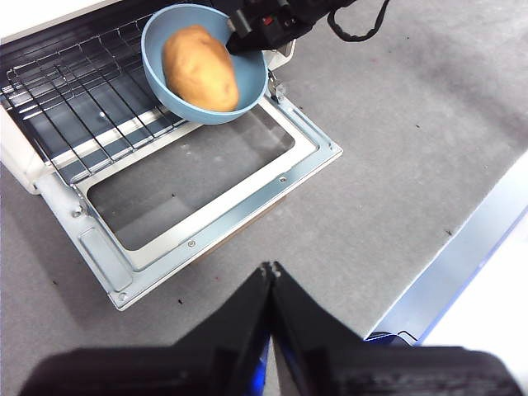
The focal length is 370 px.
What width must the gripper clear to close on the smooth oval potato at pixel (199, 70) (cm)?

~7.2 cm

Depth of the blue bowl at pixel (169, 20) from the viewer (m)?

~0.369 m

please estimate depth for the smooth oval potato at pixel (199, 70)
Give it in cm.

~37.1 cm

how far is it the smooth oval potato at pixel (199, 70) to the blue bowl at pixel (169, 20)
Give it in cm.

~5.6 cm

